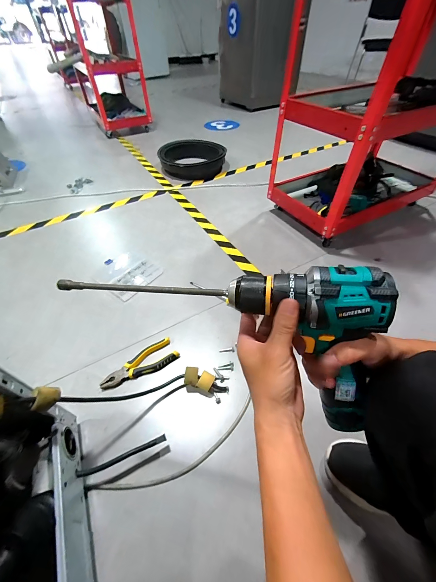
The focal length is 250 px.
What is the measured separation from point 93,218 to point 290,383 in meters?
1.16

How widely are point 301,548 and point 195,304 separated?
0.64m

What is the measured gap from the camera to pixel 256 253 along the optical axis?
93.3cm

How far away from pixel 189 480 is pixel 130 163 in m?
1.60

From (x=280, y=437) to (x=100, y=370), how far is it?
548 millimetres

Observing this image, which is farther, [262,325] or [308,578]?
[262,325]

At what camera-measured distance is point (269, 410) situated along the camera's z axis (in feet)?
0.74

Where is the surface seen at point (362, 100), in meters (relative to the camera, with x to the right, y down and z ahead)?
(0.572, -0.754, 0.967)

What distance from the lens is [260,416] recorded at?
8.95 inches

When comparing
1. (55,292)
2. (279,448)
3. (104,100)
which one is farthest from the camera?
(104,100)

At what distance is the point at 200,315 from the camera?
72.2 cm

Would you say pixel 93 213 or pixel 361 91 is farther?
pixel 93 213

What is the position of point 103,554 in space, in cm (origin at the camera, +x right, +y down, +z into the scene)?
(-18.8, 43.2, 40.8)

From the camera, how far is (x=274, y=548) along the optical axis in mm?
178

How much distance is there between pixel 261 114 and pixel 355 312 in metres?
2.56

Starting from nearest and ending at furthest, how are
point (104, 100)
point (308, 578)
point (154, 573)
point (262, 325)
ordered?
1. point (308, 578)
2. point (262, 325)
3. point (154, 573)
4. point (104, 100)

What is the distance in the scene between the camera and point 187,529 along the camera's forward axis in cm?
43.0

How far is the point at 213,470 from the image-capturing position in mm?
485

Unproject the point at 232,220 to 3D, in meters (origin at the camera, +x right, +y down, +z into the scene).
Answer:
(0.068, -0.317, 1.106)

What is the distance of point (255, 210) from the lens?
1.17 metres

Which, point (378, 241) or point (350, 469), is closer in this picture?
point (350, 469)

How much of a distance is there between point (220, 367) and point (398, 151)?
169.8 centimetres

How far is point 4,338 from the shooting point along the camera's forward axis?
69.7 cm
